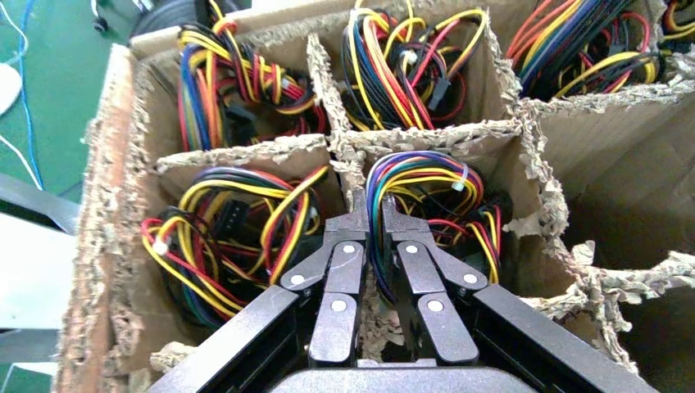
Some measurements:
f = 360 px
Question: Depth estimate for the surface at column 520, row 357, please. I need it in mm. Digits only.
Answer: 85

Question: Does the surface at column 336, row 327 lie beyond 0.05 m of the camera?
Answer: Yes

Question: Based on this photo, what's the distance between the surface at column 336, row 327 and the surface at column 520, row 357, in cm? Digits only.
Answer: 4.5

